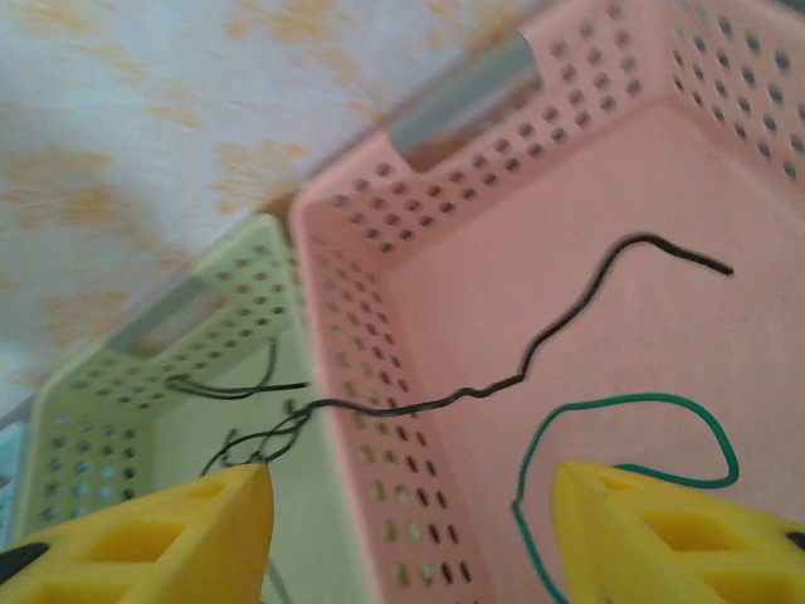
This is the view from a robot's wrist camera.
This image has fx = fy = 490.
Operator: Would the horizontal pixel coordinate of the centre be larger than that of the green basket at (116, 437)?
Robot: yes
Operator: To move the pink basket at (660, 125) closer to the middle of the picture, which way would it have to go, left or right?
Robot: left
